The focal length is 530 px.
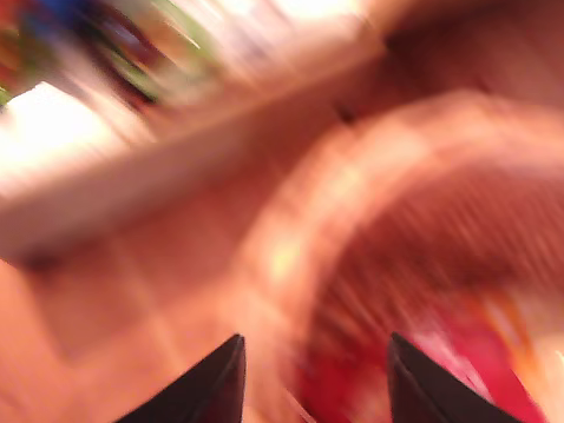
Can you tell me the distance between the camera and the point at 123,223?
0.933 feet

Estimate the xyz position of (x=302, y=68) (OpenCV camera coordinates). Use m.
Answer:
(0.011, -0.072, 0.274)

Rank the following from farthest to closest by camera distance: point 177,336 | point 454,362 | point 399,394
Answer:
point 177,336, point 454,362, point 399,394

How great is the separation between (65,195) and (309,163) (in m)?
0.13

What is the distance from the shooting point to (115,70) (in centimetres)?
28.8

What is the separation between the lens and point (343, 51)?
285mm

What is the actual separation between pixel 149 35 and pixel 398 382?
0.715ft

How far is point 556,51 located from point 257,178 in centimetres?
21.3

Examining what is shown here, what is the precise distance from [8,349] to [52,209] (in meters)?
0.07

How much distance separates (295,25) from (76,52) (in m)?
0.13

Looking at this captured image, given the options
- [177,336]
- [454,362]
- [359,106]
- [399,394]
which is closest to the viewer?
[399,394]

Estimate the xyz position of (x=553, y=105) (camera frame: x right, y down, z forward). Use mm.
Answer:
(168, -66, 328)

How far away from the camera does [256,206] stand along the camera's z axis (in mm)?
293

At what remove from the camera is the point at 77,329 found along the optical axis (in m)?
0.26

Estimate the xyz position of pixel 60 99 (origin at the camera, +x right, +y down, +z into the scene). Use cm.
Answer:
(-11.9, -6.0, 30.0)

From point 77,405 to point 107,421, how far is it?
0.053 ft

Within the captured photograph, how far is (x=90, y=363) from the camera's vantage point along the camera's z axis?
0.847 feet

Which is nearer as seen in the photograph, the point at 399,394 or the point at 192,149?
the point at 399,394

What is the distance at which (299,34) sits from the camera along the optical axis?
0.26 meters

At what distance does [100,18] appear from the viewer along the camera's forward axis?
0.941ft

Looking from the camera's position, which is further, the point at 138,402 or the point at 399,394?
the point at 138,402

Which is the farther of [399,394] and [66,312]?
[66,312]

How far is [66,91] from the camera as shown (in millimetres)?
302
